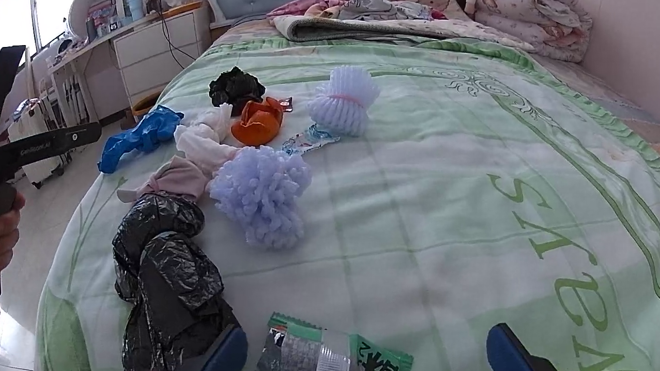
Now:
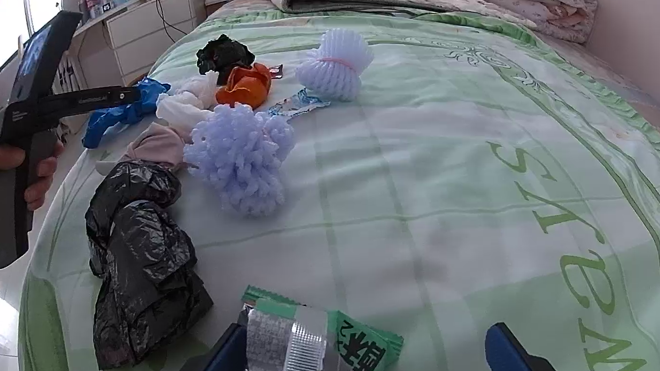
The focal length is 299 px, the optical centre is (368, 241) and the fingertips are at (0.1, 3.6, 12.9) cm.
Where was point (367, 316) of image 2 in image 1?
[381, 338]
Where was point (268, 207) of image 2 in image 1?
[290, 241]
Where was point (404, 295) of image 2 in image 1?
[413, 319]
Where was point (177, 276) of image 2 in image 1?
[210, 303]
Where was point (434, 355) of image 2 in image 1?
out of view
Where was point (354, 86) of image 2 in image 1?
[362, 122]
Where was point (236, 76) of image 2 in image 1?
[250, 110]
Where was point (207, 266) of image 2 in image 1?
[234, 293]
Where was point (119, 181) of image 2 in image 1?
[148, 213]
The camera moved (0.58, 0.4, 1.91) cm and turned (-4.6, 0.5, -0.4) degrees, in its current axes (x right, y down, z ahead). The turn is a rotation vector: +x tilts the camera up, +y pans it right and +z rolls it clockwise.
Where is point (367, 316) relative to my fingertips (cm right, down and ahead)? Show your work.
In image 1: (381, 338)
Lens distortion: small
Without the rotation = (381, 338) rotated by (4.6, -0.5, 0.4) degrees = (378, 312)
Shift in x = 378 - 367 = 11 px
Pixels from centre = 378 - 368 = 10 px
Depth = (focal length * move right - pixels from centre * move ahead) / shift = (299 * 0.58 - 10 * 1.91) / 11 = (173.42 - 19.1) / 11 = 154.32 / 11 = 14.0 cm
Right of the camera = (x - centre x) * depth / focal length = (367 - 368) * 14.0 / 299 = 0.0 cm
Down from the camera = (y - centre y) * depth / focal length = (316 - 241) * 14.0 / 299 = 3.5 cm
Offset = (right, down, depth) - fingertips = (0.0, 3.5, 14.0) - (0.1, 3.6, 12.9) = (-0.1, -0.1, 1.1) cm
Would closing now pinch that exact spot? maybe
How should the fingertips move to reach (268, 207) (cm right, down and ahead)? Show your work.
In image 1: (290, 241)
Lens distortion: too large to triangulate
Depth ≈ 15.7 cm
Right of the camera ≈ -5.5 cm
Down from the camera ≈ -1.9 cm
Offset = (right, down, depth) - fingertips = (-5.5, -1.9, 15.7) - (0.1, 3.6, 12.9) = (-5.6, -5.5, 2.8) cm
Would closing now pinch that exact spot? no
